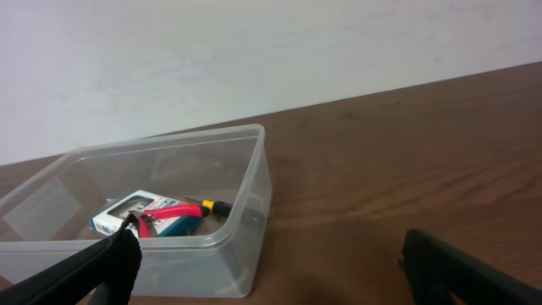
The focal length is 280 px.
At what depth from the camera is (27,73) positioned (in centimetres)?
59.1

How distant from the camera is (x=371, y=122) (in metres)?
0.489

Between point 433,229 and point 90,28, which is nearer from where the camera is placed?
point 433,229

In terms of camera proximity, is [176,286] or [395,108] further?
[395,108]

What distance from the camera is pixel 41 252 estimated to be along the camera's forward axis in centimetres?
26.2

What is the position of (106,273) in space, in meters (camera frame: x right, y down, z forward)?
(-0.045, 0.034, 0.076)

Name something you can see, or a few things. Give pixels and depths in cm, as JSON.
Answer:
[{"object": "white wall", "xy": [254, 51], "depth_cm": 55.5}, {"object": "container", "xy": [246, 195], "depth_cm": 24.5}, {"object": "packet", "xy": [135, 207], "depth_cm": 37.1}]

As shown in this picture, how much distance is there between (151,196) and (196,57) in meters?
0.309

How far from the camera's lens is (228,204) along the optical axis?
0.372 m

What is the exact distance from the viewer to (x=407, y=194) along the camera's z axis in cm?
32.6

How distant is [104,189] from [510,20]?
802 millimetres

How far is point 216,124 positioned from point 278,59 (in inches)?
7.96

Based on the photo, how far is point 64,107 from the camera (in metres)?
0.631

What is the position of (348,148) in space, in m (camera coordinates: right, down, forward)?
(0.127, -0.004, 0.435)

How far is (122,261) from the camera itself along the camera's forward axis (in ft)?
0.276

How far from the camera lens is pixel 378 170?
1.231ft

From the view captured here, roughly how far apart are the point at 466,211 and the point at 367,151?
0.157m

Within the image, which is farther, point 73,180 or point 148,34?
point 148,34
